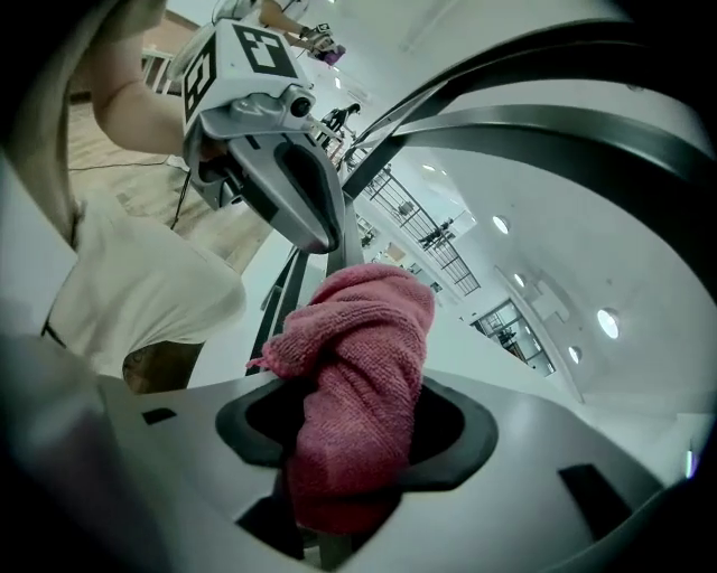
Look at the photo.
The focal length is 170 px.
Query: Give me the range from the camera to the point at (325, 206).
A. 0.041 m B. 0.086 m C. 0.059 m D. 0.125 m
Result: D
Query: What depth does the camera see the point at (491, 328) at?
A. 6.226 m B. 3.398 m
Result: A
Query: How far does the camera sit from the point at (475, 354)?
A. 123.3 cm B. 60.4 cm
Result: A
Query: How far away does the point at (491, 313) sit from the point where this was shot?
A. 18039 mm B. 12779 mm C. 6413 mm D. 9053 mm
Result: C
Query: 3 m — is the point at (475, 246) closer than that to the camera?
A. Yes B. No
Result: B
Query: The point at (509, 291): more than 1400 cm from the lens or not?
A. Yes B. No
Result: B
